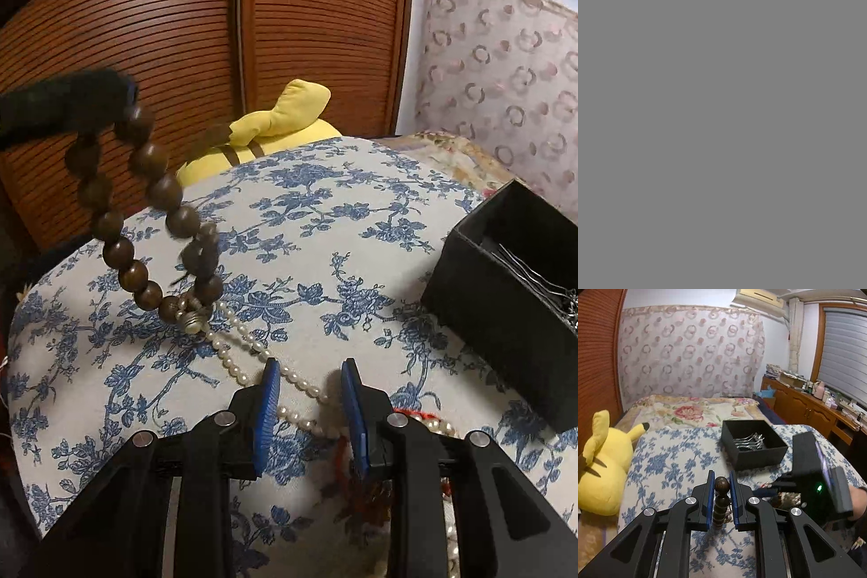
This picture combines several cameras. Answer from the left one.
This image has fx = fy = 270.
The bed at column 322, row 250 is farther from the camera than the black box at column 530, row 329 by 0.10 metres.
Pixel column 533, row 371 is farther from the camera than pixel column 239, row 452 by 0.03 metres.
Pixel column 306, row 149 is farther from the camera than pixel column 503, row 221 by 0.13 metres.
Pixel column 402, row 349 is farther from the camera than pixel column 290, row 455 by 0.03 metres.
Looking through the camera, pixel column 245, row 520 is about 0.08 metres away.
